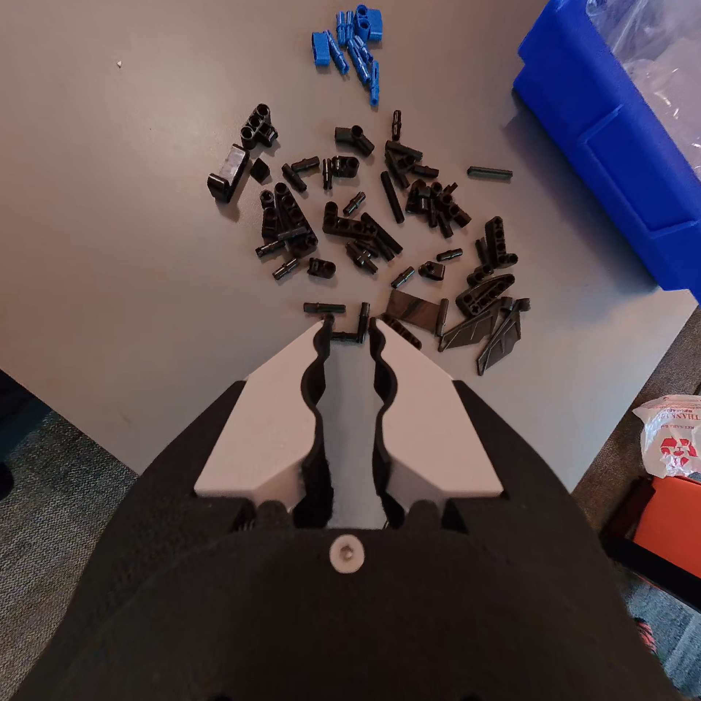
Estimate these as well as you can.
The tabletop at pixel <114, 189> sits 15.0 centimeters from the camera.
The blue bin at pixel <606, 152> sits 17.2 centimeters from the camera.
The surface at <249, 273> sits 16.2 centimeters from the camera.
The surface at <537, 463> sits 6.9 centimeters from the camera.
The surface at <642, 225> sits 18.3 centimeters from the camera.
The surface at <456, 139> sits 19.1 centimeters from the camera.
